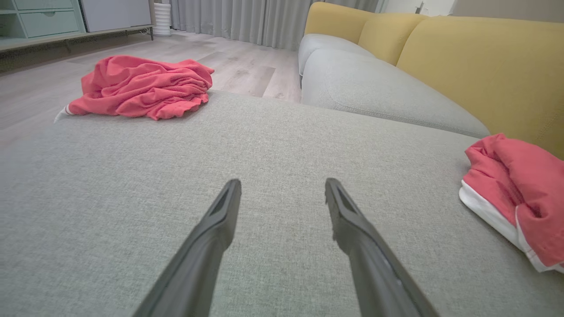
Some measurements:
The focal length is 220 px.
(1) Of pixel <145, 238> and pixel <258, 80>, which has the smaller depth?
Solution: pixel <145, 238>
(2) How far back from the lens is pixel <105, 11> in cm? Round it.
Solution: 170
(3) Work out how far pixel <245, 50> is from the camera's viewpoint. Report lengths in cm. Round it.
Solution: 275
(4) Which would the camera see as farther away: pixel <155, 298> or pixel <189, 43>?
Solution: pixel <189, 43>
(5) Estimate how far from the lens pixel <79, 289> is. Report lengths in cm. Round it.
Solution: 13
